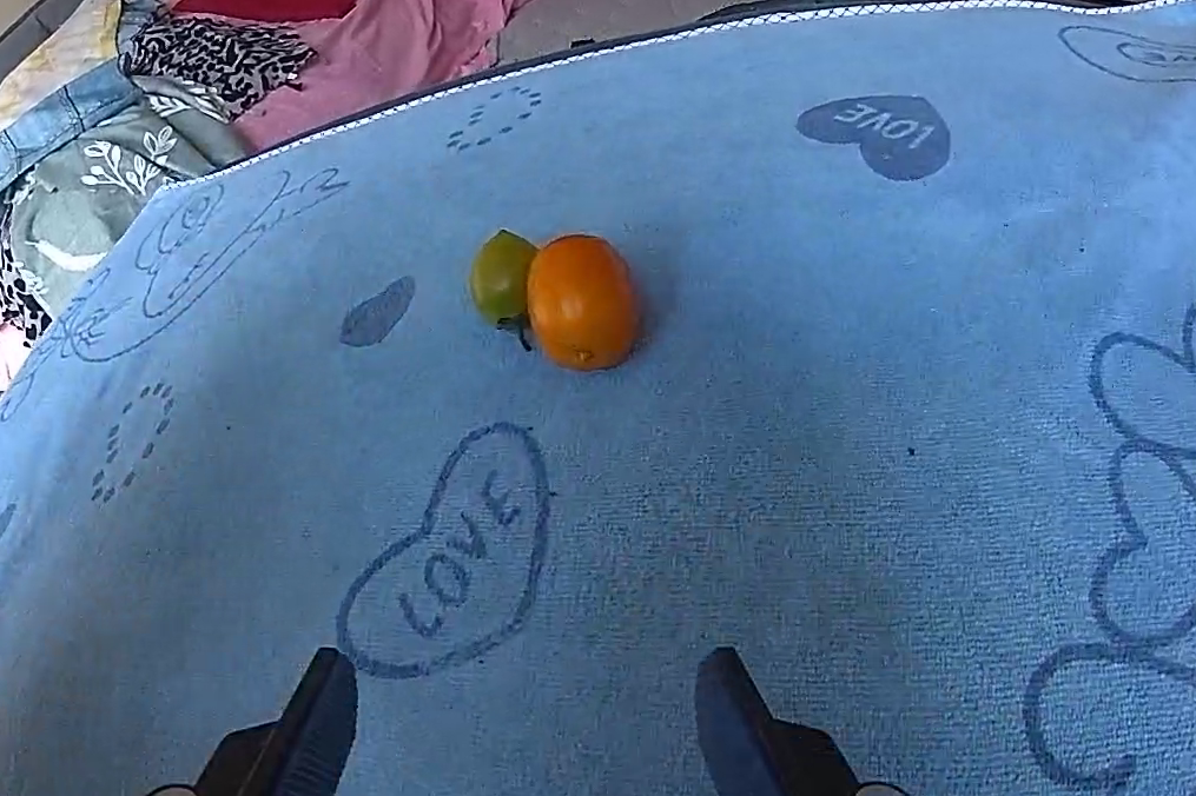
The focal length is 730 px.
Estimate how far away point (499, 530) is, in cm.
19.8
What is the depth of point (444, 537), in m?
0.203
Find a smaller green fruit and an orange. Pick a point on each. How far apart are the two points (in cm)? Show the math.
Smaller green fruit: at (502, 274), depth ≈ 22.8 cm
Orange: at (582, 299), depth ≈ 20.0 cm
Difference across the image ≈ 2.8 cm
Depth difference = 22.8 − 20.0 = 2.8 cm
Total distance = √(difference across the image² + depth difference²) = √(2.8² + 2.8²) = 4.0 cm
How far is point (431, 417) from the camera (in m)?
0.233
